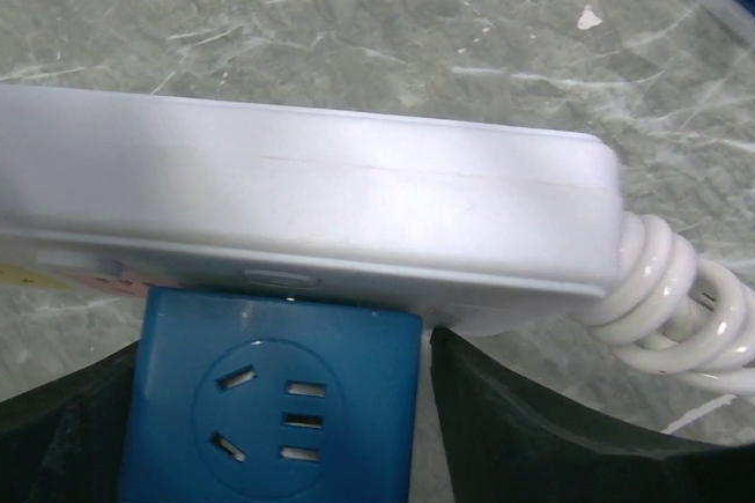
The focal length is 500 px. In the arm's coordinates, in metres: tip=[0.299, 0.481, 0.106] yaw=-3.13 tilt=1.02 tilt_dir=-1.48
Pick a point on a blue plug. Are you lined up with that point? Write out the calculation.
Blue plug: at (266, 465)
Where the gripper would land if lowered straight down: (305, 338)
Gap right in the image ≈ 0.002 m
Gap up in the image ≈ -0.025 m
Image right, in the arm's axes = (cos(yaw), sin(yaw)) = (cos(-3.13), sin(-3.13)) = (-1.000, -0.012)
Image up, in the arm's axes = (-sin(yaw), cos(yaw)) = (0.012, -1.000)
Move = gap right · image right + gap up · image up = 0.002 · (-1.000, -0.012) + (-0.025) · (0.012, -1.000) = (-0.002, 0.025) m
Goal = tip + move = (0.299, 0.481) + (-0.002, 0.025) = (0.297, 0.506) m
Distance to move = √((-0.002)² + 0.025²) = 0.025 m
Lined up (within 0.02 m)? 0.025 ≥ 0.02, so no
